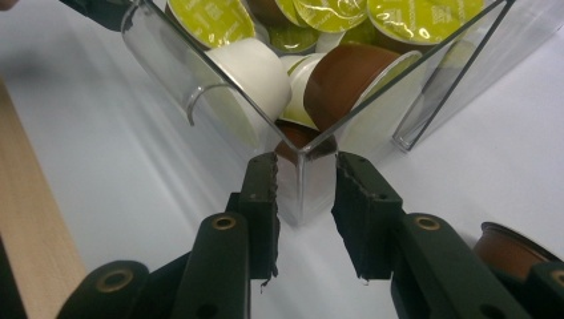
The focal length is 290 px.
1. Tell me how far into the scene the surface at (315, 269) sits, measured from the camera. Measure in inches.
6.4 in
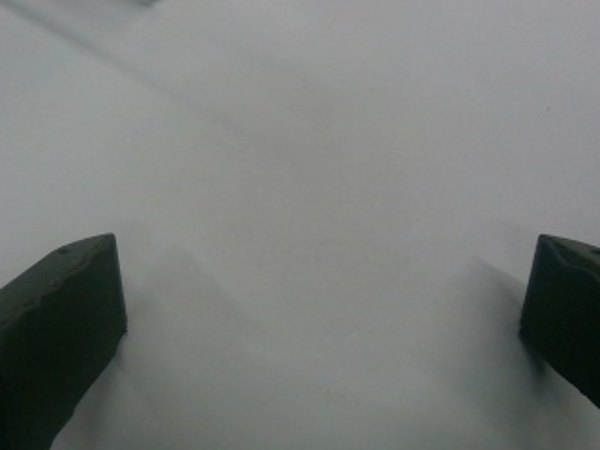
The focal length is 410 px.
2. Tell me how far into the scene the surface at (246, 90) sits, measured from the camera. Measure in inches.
5.0 in
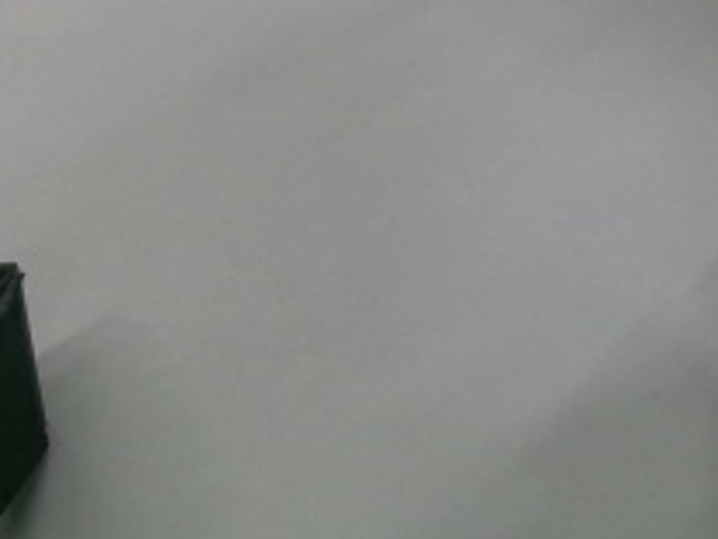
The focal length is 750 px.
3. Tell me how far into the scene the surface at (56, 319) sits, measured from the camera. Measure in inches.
3.6 in
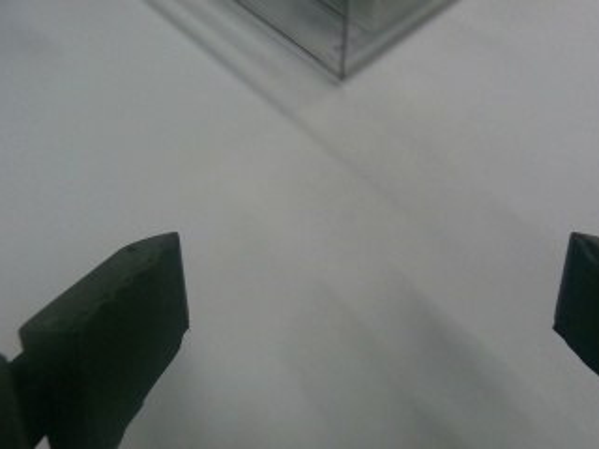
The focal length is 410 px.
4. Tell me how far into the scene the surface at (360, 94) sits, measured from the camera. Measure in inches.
6.9 in
